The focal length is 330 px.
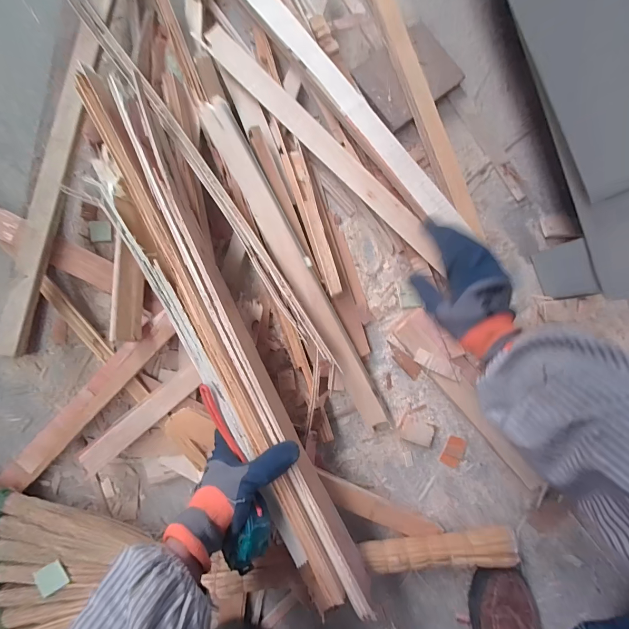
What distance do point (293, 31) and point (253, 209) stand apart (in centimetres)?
27.0

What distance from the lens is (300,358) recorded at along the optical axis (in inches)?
18.01

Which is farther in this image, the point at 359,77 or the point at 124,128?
the point at 359,77

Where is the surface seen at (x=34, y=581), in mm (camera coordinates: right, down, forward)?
(-326, 311, 383)

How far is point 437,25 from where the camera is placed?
554 mm

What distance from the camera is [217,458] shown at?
0.36 metres

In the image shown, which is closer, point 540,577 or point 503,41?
point 540,577

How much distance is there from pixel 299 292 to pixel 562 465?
1.063 feet

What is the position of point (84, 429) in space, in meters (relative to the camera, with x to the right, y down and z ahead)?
(-0.304, 0.151, 0.435)

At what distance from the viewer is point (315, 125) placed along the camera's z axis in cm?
47.5

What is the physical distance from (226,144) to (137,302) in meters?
0.23

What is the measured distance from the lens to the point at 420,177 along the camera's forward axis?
0.45 metres

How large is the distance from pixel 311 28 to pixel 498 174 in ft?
1.20

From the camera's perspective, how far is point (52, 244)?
16.75 inches

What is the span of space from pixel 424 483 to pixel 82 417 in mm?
489

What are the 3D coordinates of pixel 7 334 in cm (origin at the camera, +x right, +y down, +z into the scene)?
(-35.7, 2.4, 38.3)

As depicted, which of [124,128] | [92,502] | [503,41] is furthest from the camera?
[503,41]

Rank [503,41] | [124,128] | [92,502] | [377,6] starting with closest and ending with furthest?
1. [124,128]
2. [92,502]
3. [377,6]
4. [503,41]

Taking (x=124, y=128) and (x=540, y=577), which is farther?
(x=540, y=577)

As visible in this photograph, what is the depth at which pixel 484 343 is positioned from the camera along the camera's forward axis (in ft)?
1.09

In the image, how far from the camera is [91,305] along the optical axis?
45.8cm

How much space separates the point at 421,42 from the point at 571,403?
0.56 metres

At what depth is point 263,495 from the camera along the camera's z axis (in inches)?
14.26
